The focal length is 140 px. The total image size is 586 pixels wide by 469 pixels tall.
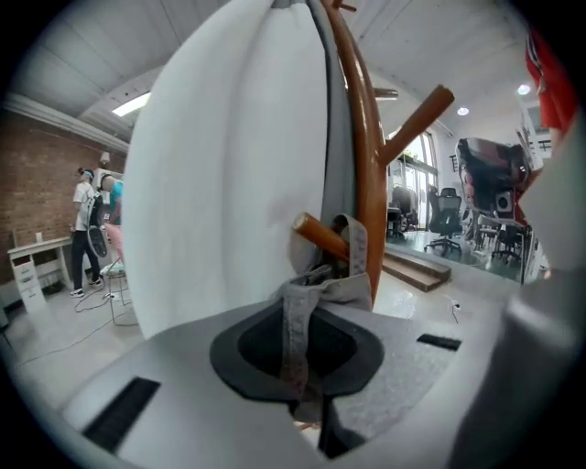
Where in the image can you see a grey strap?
(295, 321)

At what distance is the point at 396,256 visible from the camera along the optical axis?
196.1 cm

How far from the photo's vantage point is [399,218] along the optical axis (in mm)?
3388

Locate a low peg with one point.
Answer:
[320,234]

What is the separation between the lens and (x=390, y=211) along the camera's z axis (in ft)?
10.507

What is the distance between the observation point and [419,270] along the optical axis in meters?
1.540

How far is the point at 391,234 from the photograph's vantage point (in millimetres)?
3465

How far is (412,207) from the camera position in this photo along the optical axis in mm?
3371

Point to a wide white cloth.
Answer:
(230,184)

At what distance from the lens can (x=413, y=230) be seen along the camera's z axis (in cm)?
345.7

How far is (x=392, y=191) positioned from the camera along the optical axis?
3520mm
